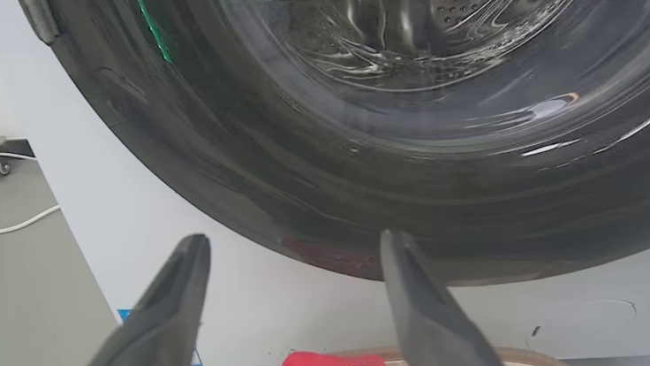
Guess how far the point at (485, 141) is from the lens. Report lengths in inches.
I'd say 13.0 in.
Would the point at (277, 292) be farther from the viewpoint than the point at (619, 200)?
Yes
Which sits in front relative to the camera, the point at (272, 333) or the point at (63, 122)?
Closer: the point at (63, 122)
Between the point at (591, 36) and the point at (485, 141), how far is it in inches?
I'd say 4.0 in.
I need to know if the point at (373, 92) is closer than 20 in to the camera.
Yes
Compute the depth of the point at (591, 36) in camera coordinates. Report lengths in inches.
Its depth is about 12.4 in.
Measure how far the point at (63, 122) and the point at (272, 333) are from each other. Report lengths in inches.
The distance is about 11.1 in.
